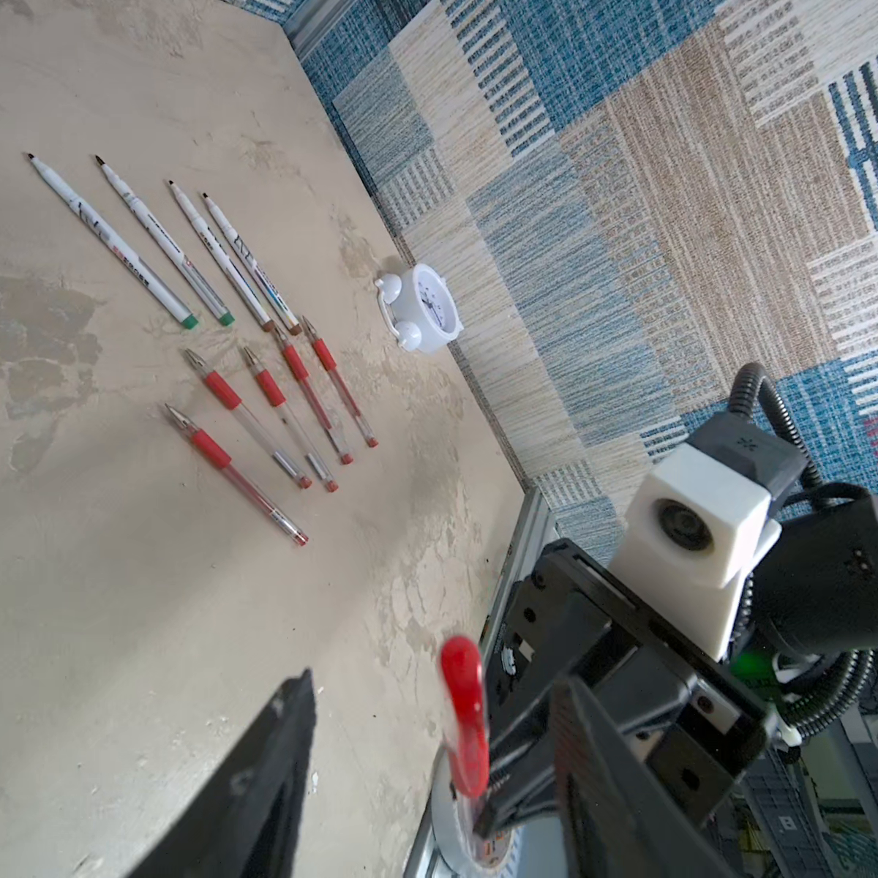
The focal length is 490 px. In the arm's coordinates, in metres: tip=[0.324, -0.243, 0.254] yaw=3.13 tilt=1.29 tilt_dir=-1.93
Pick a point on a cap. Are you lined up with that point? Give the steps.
Cap: pixel (462, 707)
Going straight down, the gripper lands at: (2, 781)
Error right in the picture ≈ 0.010 m
Error up in the picture ≈ 0.002 m
Picture right, in the arm's axes = (cos(yaw), sin(yaw)) = (cos(3.13), sin(3.13)) = (-1.000, 0.012)
Picture up, in the arm's axes = (-sin(yaw), cos(yaw)) = (-0.012, -1.000)
Move = error right × picture right + error up × picture up = 0.010 × (-1.000, 0.012) + 0.002 × (-0.012, -1.000) = (-0.010, -0.002) m
New position = tip + move = (0.324, -0.243) + (-0.010, -0.002) = (0.314, -0.245) m
Length of the move = √((-0.010)² + (-0.002)²) = 0.010 m
Lined up (within 0.02 m)? 0.010 < 0.02, so yes
